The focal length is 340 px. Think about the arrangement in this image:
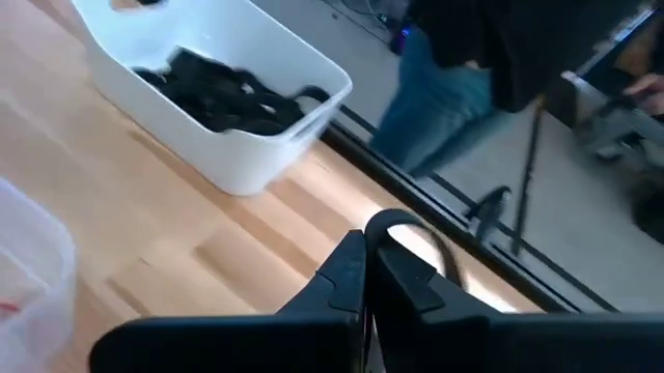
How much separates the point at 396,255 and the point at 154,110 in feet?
0.803

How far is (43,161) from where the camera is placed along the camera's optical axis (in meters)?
0.236

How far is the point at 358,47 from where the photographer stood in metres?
2.534

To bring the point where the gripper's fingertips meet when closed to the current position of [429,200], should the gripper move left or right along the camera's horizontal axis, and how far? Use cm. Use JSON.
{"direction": "right", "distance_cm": 8.6}

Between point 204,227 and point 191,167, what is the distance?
5.9 cm

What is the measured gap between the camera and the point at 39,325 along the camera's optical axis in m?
0.181

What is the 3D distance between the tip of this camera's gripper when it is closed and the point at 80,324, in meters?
0.186

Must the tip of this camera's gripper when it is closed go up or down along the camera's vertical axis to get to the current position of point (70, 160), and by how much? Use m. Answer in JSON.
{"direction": "up", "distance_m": 0.040}

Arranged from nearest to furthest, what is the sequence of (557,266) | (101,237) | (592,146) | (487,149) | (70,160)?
(101,237) → (70,160) → (557,266) → (487,149) → (592,146)

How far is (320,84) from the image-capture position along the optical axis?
0.327 meters

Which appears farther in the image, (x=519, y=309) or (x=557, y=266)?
(x=557, y=266)

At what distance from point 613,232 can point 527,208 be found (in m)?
0.830

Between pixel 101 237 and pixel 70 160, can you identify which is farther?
pixel 70 160

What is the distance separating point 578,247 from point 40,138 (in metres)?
2.535

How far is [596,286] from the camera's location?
6.221 feet

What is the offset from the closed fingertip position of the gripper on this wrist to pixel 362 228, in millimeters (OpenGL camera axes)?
(12, -18, -207)

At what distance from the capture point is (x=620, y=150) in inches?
112.95

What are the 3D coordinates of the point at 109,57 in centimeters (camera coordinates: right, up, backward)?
(-16.7, 9.6, -24.2)

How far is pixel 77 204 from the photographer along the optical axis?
8.96 inches

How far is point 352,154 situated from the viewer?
36.0cm

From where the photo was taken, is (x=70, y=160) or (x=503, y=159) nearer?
(x=70, y=160)

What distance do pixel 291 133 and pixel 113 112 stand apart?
0.167 m

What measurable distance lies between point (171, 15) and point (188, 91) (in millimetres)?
101

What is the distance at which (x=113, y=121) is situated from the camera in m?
0.278

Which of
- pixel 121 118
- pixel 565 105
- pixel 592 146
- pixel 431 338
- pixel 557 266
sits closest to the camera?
pixel 431 338

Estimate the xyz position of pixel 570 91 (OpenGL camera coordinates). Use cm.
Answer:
(262.6, 110.9, -379.1)

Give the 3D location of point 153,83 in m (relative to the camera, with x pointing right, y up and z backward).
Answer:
(-0.166, 0.094, -0.298)
